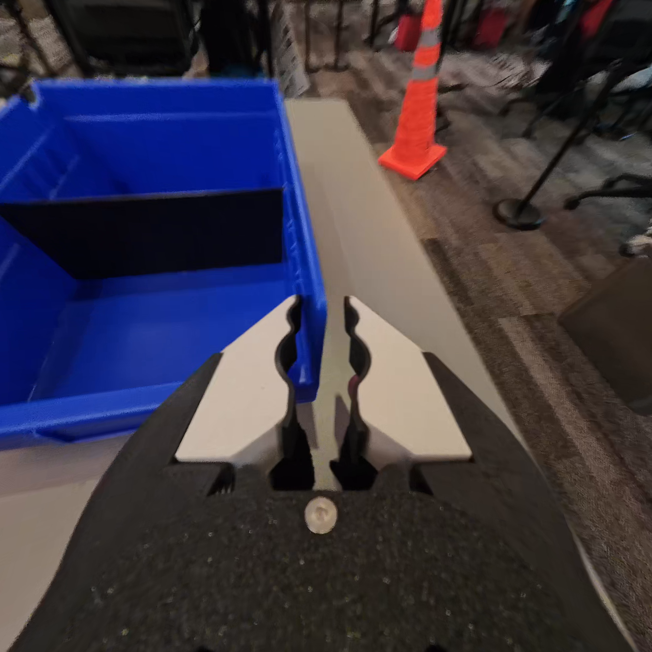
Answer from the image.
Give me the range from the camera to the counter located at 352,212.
12.8 inches.

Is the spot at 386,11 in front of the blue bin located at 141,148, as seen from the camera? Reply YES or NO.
NO.

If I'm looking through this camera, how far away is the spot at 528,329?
41.8 inches.

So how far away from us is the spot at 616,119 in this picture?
86.3 inches.

